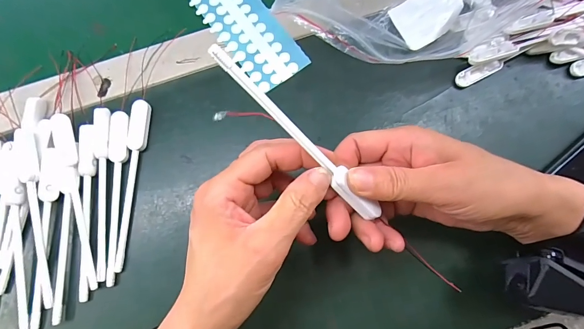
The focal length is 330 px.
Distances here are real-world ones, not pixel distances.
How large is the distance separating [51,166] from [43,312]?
0.383ft

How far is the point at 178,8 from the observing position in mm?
330

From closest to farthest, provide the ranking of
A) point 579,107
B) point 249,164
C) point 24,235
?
1. point 249,164
2. point 24,235
3. point 579,107

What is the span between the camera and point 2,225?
0.271 meters

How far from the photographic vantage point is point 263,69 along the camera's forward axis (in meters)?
0.311

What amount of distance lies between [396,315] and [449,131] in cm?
16.6

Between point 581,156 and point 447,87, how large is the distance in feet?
0.403

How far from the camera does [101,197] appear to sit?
28.0 centimetres

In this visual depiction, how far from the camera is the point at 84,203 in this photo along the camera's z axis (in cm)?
27.5

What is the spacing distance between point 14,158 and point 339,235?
27.3 centimetres

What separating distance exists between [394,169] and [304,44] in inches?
6.73

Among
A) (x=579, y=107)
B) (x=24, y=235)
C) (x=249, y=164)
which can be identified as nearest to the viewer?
(x=249, y=164)

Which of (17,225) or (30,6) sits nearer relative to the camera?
(17,225)

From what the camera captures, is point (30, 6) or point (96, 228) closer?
point (96, 228)

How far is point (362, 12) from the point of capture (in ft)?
1.066

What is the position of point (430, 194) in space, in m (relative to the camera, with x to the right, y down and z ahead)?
(0.082, 0.018, 0.195)

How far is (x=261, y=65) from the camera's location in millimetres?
312

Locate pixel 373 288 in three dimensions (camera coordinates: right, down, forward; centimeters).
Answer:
(6.7, 10.1, 26.9)

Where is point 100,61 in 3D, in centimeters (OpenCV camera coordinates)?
(-18.1, -9.7, 31.1)

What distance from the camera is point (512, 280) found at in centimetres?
21.7

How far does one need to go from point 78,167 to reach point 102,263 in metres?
0.082

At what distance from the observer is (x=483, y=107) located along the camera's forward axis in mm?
302

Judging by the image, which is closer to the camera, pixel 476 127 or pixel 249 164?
pixel 249 164
